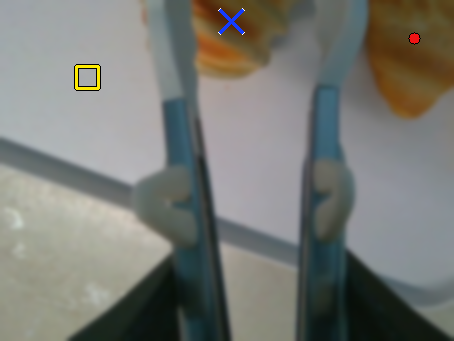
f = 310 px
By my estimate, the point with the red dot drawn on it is 14.0 centimeters from the camera.
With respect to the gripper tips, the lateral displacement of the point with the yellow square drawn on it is 9.4 centimeters left.
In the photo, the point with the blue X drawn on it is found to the left of the gripper.
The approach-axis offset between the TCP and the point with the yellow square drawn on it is 9.8 centimeters.
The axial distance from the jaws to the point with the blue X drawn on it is 7.5 centimeters.
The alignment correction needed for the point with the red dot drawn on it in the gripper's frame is 6.9 centimeters right and 5.5 centimeters up.
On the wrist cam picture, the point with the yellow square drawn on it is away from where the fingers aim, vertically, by 3.2 centimeters up.
